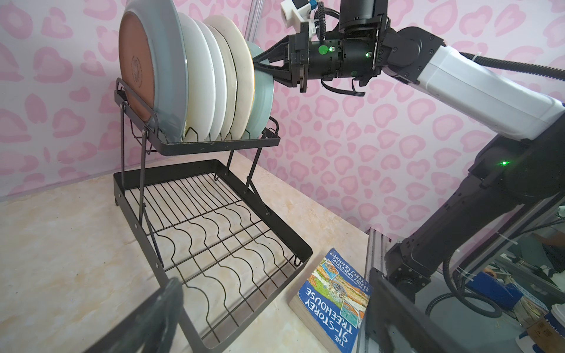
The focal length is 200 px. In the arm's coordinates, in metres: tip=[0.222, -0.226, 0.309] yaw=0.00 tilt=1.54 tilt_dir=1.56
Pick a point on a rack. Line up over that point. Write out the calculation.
Rack: at (212, 238)
Spot straight below the gripper: below the image
Gap right in the image: about -0.053 m
Gap up in the image: about 0.282 m
Image right, in the arm's axes = (cos(yaw), sin(yaw)) = (cos(0.00), sin(0.00)) = (1.000, 0.000)
Image up, in the arm's axes = (-sin(yaw), cos(yaw)) = (0.000, 1.000)
Move = gap right * image right + gap up * image up = -0.053 * (1.000, 0.000) + 0.282 * (0.000, 1.000) = (-0.053, 0.282) m
New position = tip + move = (0.222, -0.226) + (-0.053, 0.282) = (0.169, 0.056) m
Distance to move = sqrt((-0.053)^2 + 0.282^2) = 0.287 m
Already lined up (within 0.02 m)? 0.287 >= 0.02, so no
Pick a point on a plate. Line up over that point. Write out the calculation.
Plate: at (220, 22)
Spot straight below the gripper: below the image
Gap right in the image: about -0.122 m
Gap up in the image: about 0.331 m
Image right, in the arm's axes = (cos(yaw), sin(yaw)) = (cos(0.00), sin(0.00)) = (1.000, 0.000)
Image up, in the arm's axes = (-sin(yaw), cos(yaw)) = (0.000, 1.000)
Move = gap right * image right + gap up * image up = -0.122 * (1.000, 0.000) + 0.331 * (0.000, 1.000) = (-0.122, 0.331) m
New position = tip + move = (0.222, -0.226) + (-0.122, 0.331) = (0.100, 0.105) m
Distance to move = sqrt((-0.122)^2 + 0.331^2) = 0.353 m
Already lined up (within 0.02 m)? 0.353 >= 0.02, so no
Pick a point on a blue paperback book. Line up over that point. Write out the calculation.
Blue paperback book: at (334, 294)
Spot straight below the gripper: below the image
Gap right in the image: about 0.235 m
Gap up in the image: about 0.207 m
Image right, in the arm's axes = (cos(yaw), sin(yaw)) = (cos(0.00), sin(0.00)) = (1.000, 0.000)
Image up, in the arm's axes = (-sin(yaw), cos(yaw)) = (0.000, 1.000)
Move = gap right * image right + gap up * image up = 0.235 * (1.000, 0.000) + 0.207 * (0.000, 1.000) = (0.235, 0.207) m
New position = tip + move = (0.222, -0.226) + (0.235, 0.207) = (0.457, -0.019) m
Distance to move = sqrt(0.235^2 + 0.207^2) = 0.313 m
Already lined up (within 0.02 m)? 0.313 >= 0.02, so no
